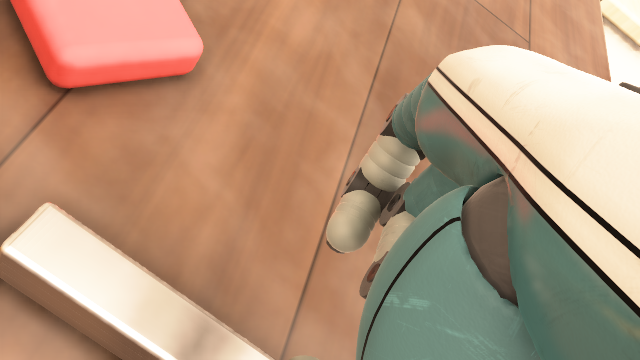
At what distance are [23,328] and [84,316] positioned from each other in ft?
0.08

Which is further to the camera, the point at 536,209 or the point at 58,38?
the point at 58,38

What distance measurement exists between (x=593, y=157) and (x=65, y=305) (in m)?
0.19

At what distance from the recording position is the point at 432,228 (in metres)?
0.09

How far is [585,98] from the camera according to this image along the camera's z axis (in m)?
0.09

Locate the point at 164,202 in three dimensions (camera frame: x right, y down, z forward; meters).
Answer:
(-0.070, 0.010, 0.265)

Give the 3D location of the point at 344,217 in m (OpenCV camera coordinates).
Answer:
(0.008, 0.012, 0.184)

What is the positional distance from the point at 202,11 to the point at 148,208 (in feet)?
0.46

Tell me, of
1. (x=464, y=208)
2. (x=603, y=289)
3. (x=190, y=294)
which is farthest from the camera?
(x=190, y=294)

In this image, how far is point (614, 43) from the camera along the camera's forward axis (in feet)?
3.98

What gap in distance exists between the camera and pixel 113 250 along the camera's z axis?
0.712 feet

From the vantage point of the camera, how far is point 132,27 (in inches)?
10.74

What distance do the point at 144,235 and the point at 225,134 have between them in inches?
2.97

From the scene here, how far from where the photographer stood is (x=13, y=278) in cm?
20.8

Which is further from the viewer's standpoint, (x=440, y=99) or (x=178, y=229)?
(x=178, y=229)

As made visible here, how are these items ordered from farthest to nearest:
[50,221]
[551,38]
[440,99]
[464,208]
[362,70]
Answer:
[551,38], [362,70], [50,221], [440,99], [464,208]

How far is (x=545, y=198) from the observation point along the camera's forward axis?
7.5 centimetres

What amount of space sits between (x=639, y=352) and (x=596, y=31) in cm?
71.4

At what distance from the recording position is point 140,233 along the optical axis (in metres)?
0.25

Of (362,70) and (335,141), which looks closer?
(335,141)

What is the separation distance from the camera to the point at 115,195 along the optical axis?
0.835ft

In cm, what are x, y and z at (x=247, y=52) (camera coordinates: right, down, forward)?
(-4.3, -7.5, 34.6)

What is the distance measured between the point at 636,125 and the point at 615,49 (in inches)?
51.68
